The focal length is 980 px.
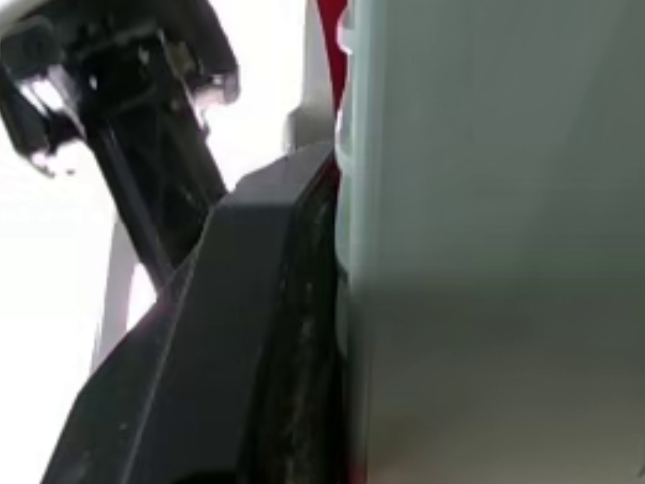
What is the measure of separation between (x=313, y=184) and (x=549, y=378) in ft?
0.076

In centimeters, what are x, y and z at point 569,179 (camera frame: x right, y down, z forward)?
(1.6, -0.4, 6.1)

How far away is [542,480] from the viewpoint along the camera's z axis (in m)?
0.078

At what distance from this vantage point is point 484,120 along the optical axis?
0.060 m

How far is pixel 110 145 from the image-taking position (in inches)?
9.84

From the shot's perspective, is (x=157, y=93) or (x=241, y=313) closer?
(x=241, y=313)

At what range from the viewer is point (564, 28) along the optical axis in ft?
0.190

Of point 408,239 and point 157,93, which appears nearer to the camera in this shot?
point 408,239

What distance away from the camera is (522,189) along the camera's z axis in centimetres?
6.1

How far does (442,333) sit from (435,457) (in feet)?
0.042

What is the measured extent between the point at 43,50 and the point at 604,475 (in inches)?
7.43

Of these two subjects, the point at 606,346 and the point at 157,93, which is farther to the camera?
the point at 157,93

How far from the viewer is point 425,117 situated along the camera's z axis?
6.0cm

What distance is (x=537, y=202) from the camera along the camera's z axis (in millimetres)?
62

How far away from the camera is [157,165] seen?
253mm

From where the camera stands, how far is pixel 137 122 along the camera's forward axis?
24.8cm

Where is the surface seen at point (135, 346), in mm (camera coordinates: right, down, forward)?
(-12, 6, 66)

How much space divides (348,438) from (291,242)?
0.016 m

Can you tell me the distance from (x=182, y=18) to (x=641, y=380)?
204 millimetres

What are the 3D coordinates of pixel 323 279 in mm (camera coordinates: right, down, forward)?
(0, 3, 73)
